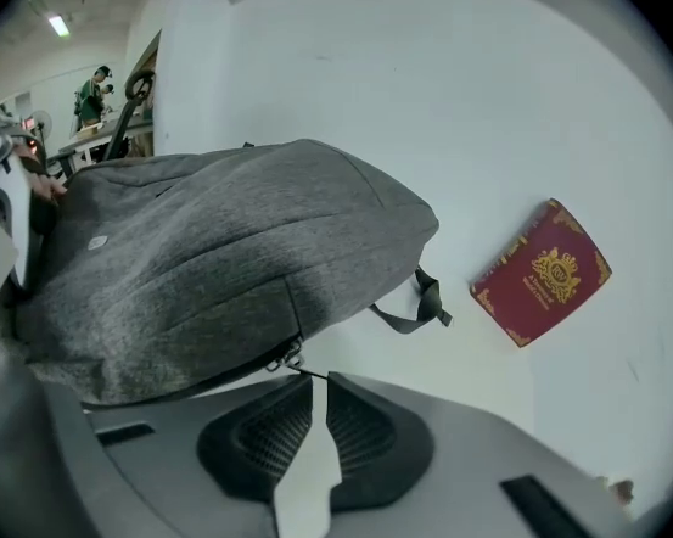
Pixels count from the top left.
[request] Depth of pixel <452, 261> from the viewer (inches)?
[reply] 14 in
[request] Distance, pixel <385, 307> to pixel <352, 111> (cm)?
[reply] 41 cm
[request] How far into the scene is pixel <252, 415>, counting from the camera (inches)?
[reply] 2 in
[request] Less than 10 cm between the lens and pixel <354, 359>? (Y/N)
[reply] N
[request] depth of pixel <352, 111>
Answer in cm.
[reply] 34 cm
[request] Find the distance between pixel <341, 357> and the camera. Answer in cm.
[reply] 15 cm
